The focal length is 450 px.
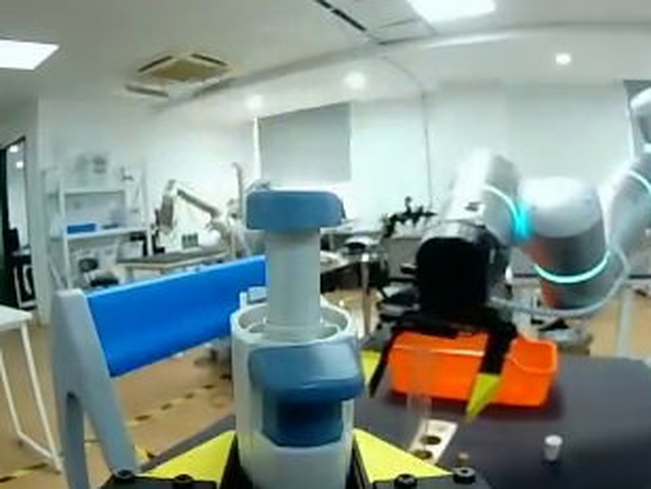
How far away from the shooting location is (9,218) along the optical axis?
15.993 ft

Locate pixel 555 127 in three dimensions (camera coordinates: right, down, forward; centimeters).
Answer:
(278.9, -143.1, 478.4)

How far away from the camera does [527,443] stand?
1.712ft

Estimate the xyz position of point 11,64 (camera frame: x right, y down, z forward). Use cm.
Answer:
(-269.9, -164.1, 297.5)

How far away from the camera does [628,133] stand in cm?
440.6

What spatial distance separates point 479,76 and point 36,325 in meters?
5.911

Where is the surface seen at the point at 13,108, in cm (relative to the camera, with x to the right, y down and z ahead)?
(-370.9, -171.4, 425.9)

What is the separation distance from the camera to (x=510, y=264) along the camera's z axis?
2142 mm

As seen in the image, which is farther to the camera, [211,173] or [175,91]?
[211,173]

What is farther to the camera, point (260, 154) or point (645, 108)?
point (260, 154)

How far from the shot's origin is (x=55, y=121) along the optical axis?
4223mm

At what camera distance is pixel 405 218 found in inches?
188.96

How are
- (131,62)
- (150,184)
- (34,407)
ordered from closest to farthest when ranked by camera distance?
(34,407) → (131,62) → (150,184)

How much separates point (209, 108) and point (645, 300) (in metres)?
5.802

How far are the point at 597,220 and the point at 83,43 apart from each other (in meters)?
3.859

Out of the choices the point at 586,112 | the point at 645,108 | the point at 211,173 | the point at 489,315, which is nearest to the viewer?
the point at 489,315

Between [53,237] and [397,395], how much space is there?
4.656 metres

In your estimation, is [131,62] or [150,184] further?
[150,184]

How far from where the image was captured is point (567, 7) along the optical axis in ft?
9.391

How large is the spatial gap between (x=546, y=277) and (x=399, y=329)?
221 mm

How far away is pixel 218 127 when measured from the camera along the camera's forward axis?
646.6 cm

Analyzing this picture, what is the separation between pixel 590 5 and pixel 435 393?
357.3 cm

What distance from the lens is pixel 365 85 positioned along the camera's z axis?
16.975 feet
